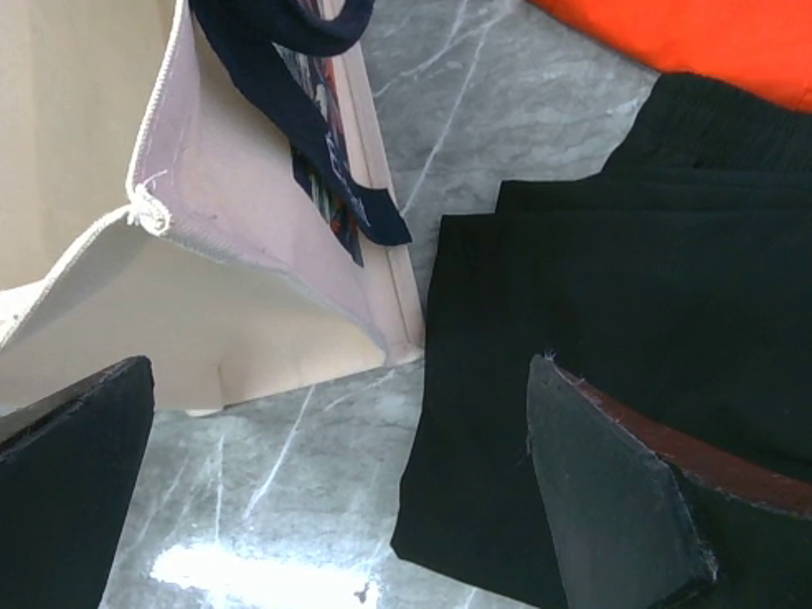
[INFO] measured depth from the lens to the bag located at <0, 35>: 272 millimeters
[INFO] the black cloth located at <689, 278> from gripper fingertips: 231 millimeters
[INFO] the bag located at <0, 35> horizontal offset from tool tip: 148 millimeters to the left
